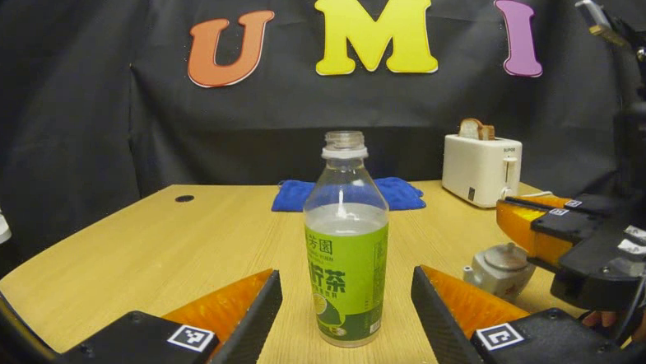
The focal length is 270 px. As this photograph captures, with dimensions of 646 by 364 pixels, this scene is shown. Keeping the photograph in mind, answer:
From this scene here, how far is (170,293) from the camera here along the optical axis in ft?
0.800

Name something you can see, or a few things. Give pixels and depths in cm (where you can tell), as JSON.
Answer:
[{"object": "teapot", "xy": [500, 268], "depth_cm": 17.9}, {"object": "water bottle", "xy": [346, 244]}]

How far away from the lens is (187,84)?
26.23 inches

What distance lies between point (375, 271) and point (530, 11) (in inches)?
37.59

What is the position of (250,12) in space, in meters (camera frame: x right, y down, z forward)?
(-0.241, -0.586, 0.624)

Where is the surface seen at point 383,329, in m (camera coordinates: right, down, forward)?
(0.052, 0.157, 0.202)

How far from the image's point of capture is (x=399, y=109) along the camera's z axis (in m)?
0.631

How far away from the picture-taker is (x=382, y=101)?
2.075 ft

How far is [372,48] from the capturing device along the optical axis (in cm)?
60.3

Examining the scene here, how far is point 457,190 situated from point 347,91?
39.4 centimetres

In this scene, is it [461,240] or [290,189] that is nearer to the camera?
[461,240]

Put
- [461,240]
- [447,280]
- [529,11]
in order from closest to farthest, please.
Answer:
1. [447,280]
2. [461,240]
3. [529,11]

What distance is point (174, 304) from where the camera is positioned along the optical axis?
22.6 cm

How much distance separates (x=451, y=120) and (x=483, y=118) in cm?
10.4

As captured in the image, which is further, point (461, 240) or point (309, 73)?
point (309, 73)

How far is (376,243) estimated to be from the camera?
15.4 centimetres

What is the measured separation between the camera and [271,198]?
1.957 feet

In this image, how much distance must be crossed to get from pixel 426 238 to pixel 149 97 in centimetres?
88.9
